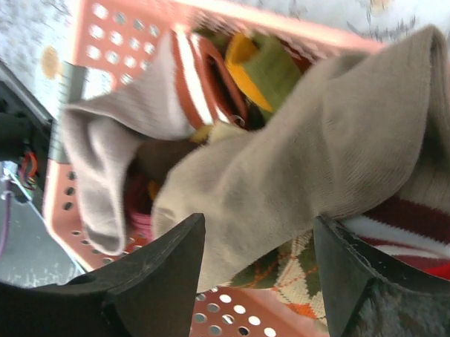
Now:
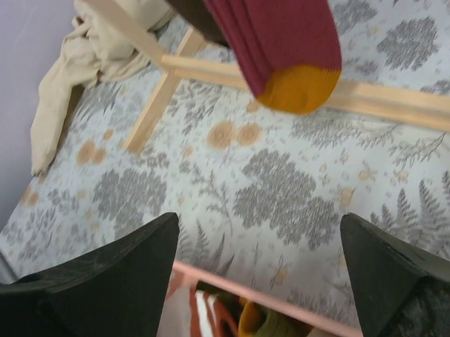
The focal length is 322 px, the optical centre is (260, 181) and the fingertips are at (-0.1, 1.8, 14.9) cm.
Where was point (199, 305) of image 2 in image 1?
[181, 46]
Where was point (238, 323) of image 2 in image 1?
[226, 57]
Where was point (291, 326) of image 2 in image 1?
[293, 62]
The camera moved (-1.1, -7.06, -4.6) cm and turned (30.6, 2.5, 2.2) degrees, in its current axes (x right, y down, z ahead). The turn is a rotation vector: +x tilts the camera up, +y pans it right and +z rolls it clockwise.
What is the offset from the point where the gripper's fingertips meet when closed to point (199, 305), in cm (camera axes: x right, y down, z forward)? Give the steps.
Match in image 1: (181, 46)
Lens distortion: small
Corrected for the turn = (181, 46) rotated by (-30.6, -2.5, -2.2) degrees = (170, 228)
Disparity in y = 228 - 305 = -77 px
Pixels from centre = 228 - 181 = 47 px
Depth = (focal length × move down - pixels from centre × move ahead) / disparity = (322 × (-7.06) - 47 × (-4.6)) / (-77) = (-2273.32 - (-216.2)) / (-77) = -2057.12 / (-77) = 26.7 cm
Right of the camera = (x - centre x) × depth / focal length = (199 - 260) × 26.7 / 322 = -5.1 cm
Down from the camera = (y - centre y) × depth / focal length = (305 - 181) × 26.7 / 322 = 10.3 cm
Offset = (right, down, depth) - fingertips = (-5.1, 10.3, 26.7) - (-0.1, 1.8, 14.9) = (-5.0, 8.5, 11.8) cm
Would closing now pinch that exact spot? no
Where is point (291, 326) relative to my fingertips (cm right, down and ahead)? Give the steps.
Match in image 1: (293, 62)
Lens distortion: small
Corrected for the turn = (293, 62) rotated by (-30.6, -2.5, -2.2) degrees = (276, 239)
Disparity in y = 239 - 326 = -87 px
Pixels from centre = 239 - 181 = 58 px
Depth = (focal length × move down - pixels from centre × move ahead) / disparity = (322 × (-7.06) - 58 × (-4.6)) / (-87) = (-2273.32 - (-266.8)) / (-87) = -2006.52 / (-87) = 23.1 cm
Right of the camera = (x - centre x) × depth / focal length = (291 - 260) × 23.1 / 322 = 2.2 cm
Down from the camera = (y - centre y) × depth / focal length = (326 - 181) × 23.1 / 322 = 10.4 cm
Offset = (right, down, depth) - fingertips = (2.2, 10.4, 23.1) - (-0.1, 1.8, 14.9) = (2.3, 8.6, 8.2) cm
Would closing now pinch that exact spot? no
